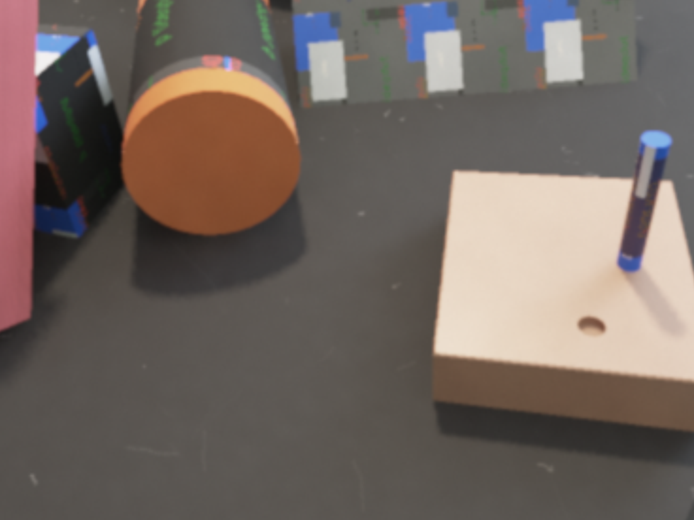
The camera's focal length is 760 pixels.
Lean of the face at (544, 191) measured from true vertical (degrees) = 90
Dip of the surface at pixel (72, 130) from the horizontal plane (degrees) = 90
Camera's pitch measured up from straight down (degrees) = 46
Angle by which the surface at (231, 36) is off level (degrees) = 25
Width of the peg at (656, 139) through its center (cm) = 0.7
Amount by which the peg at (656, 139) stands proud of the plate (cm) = 4.5
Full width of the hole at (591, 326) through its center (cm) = 0.7
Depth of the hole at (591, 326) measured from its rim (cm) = 0.3
